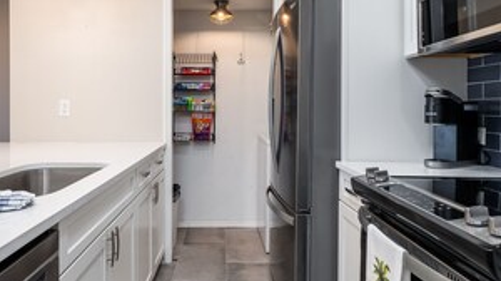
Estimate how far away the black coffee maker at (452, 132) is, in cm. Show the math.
Opposite edges: (445, 88), (445, 166)
True size ≈ 34.6 cm
Size in the image = 166 - 88 = 78 px
Focal length ≈ 400 px
Depth = focal length × true size / size in the image = 400 × 34.6 / 78 = 177.4 cm
